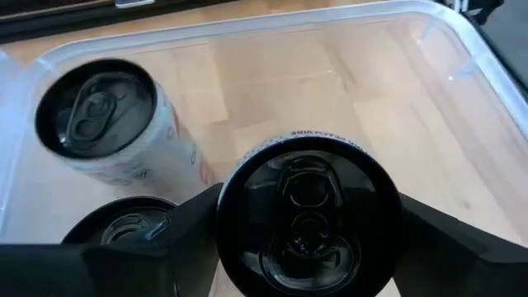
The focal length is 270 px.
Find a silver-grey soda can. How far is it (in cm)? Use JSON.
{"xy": [109, 127], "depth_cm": 12.3}
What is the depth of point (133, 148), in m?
0.119
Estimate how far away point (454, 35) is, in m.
0.351
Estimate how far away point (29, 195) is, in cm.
26.2
